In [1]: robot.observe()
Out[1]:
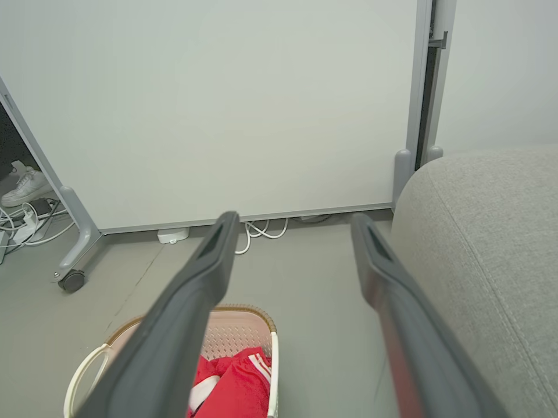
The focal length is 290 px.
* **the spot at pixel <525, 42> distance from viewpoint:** 53.6 centimetres.
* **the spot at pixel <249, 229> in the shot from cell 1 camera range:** 92.6 centimetres.
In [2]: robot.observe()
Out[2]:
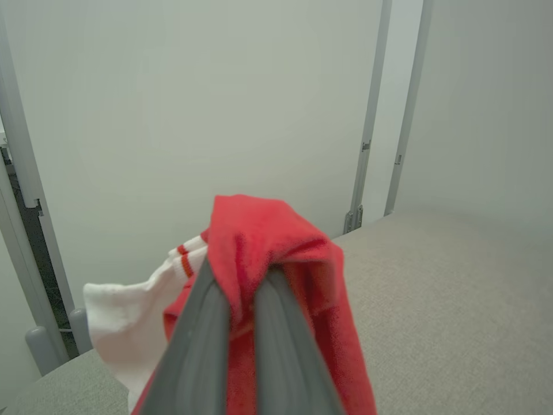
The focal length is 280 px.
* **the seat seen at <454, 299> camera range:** 47.0 centimetres.
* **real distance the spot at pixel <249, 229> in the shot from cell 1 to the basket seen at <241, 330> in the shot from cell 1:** 43.7 centimetres.
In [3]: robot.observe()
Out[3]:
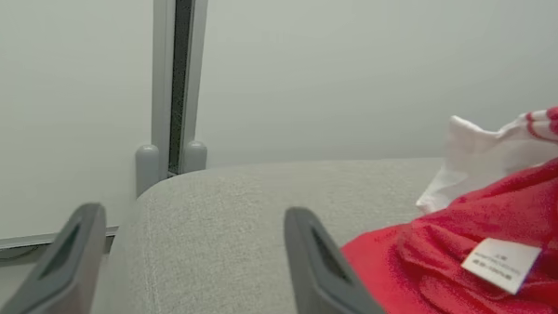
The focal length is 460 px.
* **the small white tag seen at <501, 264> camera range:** 22.9 centimetres.
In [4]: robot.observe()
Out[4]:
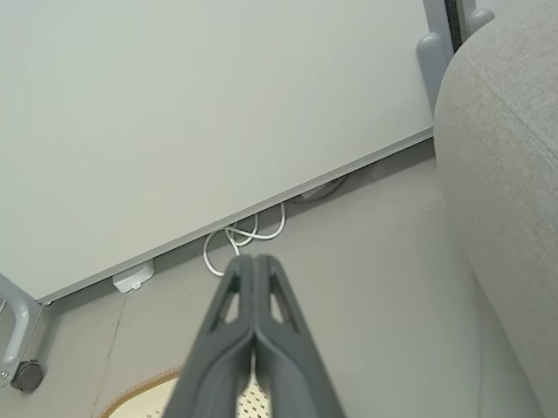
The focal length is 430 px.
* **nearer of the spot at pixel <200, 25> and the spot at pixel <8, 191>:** The spot at pixel <200, 25>.
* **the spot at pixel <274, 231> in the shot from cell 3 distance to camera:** 37.8 centimetres.
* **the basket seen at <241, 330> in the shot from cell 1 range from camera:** 51.9 centimetres.
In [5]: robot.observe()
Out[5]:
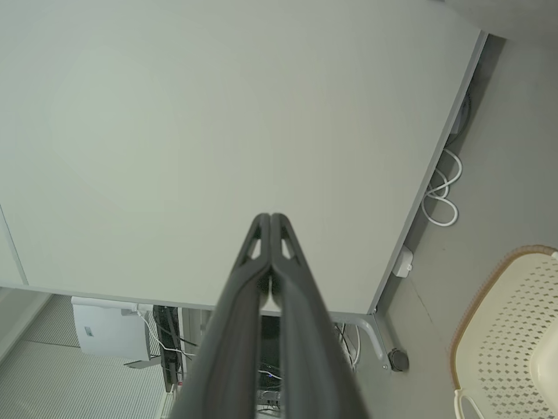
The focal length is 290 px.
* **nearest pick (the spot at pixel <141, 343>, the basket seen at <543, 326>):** The basket seen at <543, 326>.
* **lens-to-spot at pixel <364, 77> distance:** 62.3 centimetres.
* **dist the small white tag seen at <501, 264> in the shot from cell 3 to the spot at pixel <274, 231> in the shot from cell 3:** 18.5 centimetres.
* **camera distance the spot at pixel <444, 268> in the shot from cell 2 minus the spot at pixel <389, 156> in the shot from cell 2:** -48.9 centimetres.
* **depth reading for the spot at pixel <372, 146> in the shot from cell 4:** 78.9 centimetres.
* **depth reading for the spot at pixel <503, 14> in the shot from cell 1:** 51.5 centimetres.
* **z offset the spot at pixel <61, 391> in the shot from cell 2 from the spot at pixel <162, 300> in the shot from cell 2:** 18.5 centimetres.
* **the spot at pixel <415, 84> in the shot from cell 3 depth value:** 84.5 centimetres.
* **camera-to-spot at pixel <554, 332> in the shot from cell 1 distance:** 18.8 centimetres.
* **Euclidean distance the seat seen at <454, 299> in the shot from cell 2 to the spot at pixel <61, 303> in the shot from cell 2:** 72.5 centimetres.
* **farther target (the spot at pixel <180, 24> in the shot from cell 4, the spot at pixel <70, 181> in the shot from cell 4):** The spot at pixel <70, 181> in the shot from cell 4.
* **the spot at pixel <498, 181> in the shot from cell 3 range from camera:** 27.1 centimetres.
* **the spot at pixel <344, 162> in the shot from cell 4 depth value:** 80.1 centimetres.
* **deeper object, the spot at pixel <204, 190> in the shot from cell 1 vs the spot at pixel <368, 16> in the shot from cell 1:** The spot at pixel <204, 190> in the shot from cell 1.
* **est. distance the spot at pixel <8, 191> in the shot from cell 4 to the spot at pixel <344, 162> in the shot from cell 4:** 61.8 centimetres.
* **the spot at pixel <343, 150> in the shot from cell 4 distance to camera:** 78.8 centimetres.
